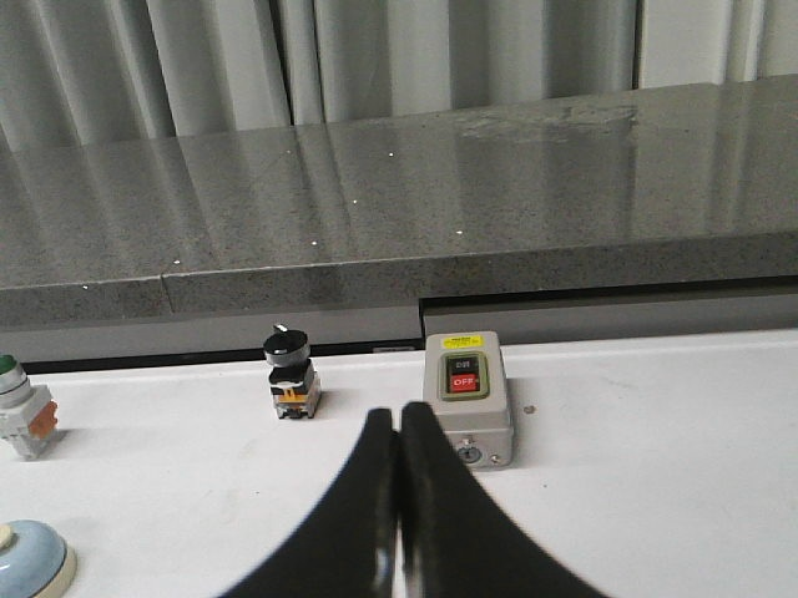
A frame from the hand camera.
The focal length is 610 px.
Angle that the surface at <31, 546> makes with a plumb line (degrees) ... 56
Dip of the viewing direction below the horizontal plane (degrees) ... 27
